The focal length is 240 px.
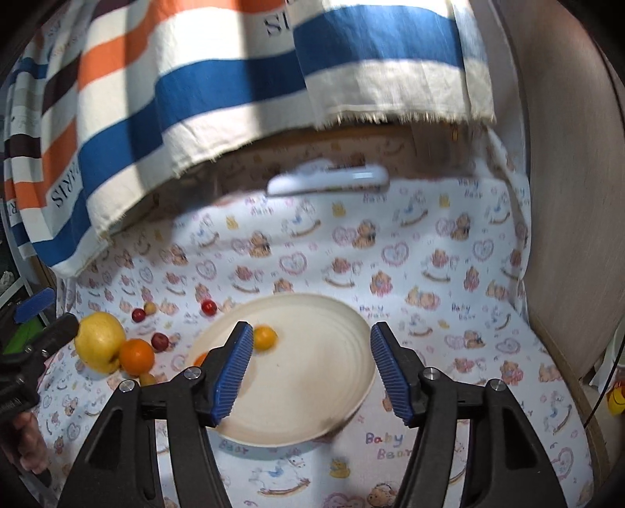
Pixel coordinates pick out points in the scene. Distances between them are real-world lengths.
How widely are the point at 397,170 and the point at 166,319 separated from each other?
43.3 cm

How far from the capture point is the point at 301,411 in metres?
0.180

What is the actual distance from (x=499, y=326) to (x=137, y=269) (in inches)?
22.55

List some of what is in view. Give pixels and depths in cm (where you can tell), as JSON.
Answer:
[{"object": "wooden panel", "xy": [574, 195]}, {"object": "cream plate", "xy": [313, 375], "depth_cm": 21.3}, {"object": "big yellow fruit", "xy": [100, 342]}, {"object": "small yellow-orange fruit", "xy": [265, 338], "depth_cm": 24.4}, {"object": "cherry tomato", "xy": [209, 307], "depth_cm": 32.1}]

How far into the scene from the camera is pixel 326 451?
14.6cm

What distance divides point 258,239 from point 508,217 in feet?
1.115

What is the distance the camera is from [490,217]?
0.249 metres

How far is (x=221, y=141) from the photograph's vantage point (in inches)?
8.35

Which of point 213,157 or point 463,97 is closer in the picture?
point 463,97

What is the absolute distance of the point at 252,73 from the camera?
0.219 metres

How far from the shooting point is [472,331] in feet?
0.819

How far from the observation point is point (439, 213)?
26.3 centimetres

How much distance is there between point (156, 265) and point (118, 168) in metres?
0.179

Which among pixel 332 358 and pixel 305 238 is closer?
pixel 332 358

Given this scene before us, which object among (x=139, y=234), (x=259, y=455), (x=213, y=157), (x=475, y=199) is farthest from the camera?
(x=139, y=234)

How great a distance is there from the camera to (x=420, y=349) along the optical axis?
228 millimetres

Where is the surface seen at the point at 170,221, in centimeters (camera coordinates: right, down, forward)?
(-20.7, -6.1, 30.2)

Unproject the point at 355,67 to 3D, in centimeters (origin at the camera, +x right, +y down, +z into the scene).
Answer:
(3.6, -16.4, 14.8)
